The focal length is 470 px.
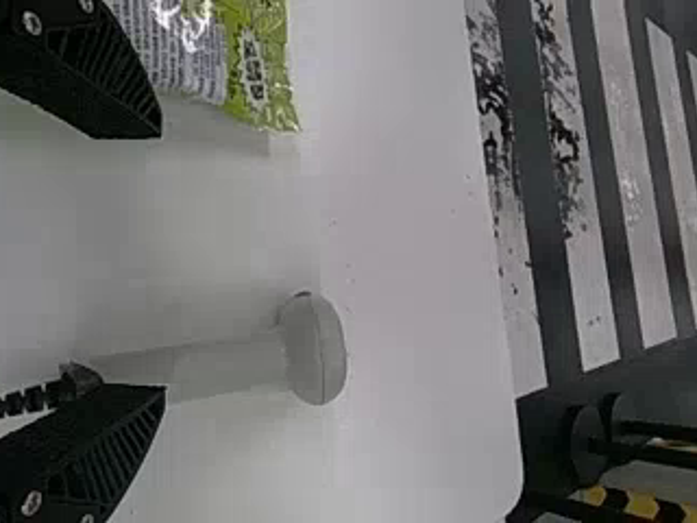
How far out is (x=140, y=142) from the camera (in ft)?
0.926

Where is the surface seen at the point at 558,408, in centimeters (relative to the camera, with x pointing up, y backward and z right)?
(-60.8, -197.1, 86.6)

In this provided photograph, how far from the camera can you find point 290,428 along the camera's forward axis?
325mm

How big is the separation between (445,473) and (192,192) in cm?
31.7

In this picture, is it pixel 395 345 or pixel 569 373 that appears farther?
pixel 569 373

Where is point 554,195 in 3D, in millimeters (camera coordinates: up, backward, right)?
(306, -2195, 945)

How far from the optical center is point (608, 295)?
2.412m

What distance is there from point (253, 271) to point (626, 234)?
2849 mm

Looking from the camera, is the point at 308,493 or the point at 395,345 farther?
the point at 395,345

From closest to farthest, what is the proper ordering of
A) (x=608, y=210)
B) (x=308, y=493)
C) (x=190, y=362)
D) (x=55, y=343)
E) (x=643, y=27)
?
(x=55, y=343)
(x=190, y=362)
(x=308, y=493)
(x=608, y=210)
(x=643, y=27)

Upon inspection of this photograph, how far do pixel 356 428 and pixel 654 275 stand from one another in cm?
308.4

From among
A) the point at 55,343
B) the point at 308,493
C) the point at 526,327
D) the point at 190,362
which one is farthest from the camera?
the point at 526,327

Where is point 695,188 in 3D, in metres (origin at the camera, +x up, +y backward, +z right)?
(0.554, -3.623, 2.631)

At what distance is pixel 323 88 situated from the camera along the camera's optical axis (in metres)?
0.382

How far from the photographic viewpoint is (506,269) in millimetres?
1864

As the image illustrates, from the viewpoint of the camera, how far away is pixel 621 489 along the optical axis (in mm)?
1942

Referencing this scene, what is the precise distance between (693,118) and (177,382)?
15.603ft

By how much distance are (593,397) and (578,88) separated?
1577 mm

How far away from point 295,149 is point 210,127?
68 mm

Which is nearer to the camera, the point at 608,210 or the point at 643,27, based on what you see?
the point at 608,210

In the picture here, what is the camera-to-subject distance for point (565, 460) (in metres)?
1.957

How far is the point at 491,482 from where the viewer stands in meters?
0.452

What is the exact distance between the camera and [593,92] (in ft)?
8.632
